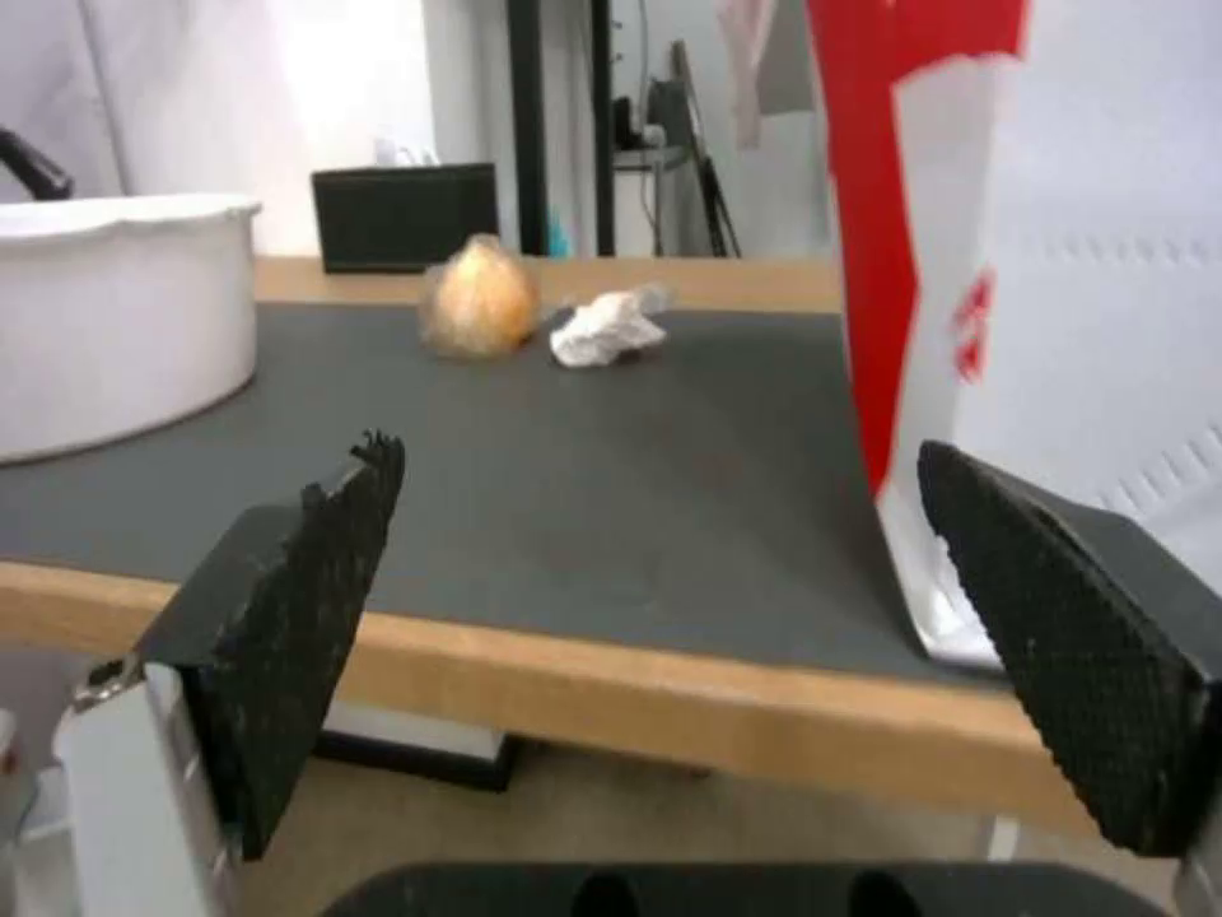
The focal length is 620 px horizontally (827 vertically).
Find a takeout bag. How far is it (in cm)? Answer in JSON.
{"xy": [1029, 144], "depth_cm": 16.5}
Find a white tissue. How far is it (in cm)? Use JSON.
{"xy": [612, 326], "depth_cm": 43.3}
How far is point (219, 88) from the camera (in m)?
0.89
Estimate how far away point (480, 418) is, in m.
0.37
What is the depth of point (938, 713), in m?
0.18
